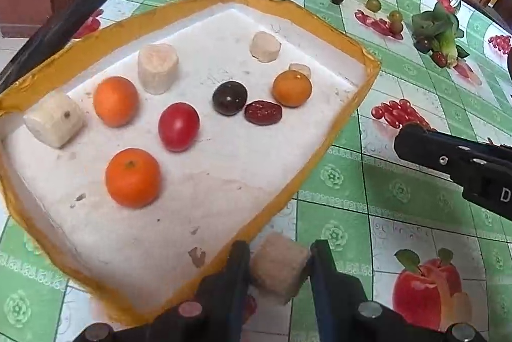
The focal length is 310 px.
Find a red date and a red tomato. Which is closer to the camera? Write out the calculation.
Red date: at (264, 113), depth ≈ 23.6 cm
Red tomato: at (179, 122), depth ≈ 19.3 cm
Depths: 19.3 < 23.6
Answer: red tomato
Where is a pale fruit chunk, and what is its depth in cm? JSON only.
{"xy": [55, 120], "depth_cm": 15.7}
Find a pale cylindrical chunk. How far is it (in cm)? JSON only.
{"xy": [264, 49], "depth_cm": 28.0}
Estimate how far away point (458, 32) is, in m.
0.456
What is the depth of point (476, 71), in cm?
49.4
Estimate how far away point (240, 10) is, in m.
0.305
